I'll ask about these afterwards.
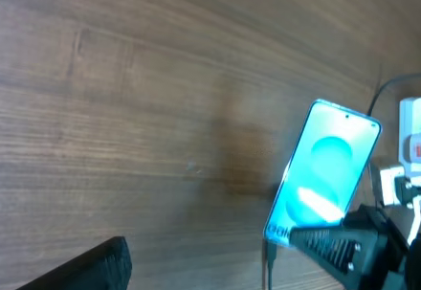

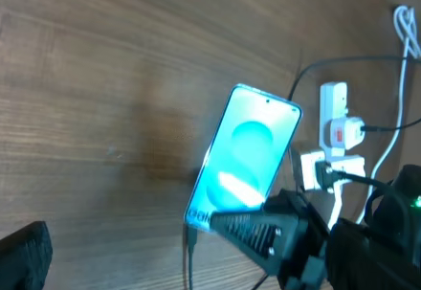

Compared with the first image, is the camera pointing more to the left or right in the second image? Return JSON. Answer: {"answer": "right"}
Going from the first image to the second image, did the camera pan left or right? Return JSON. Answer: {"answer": "right"}
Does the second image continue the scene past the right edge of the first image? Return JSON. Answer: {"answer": "yes"}
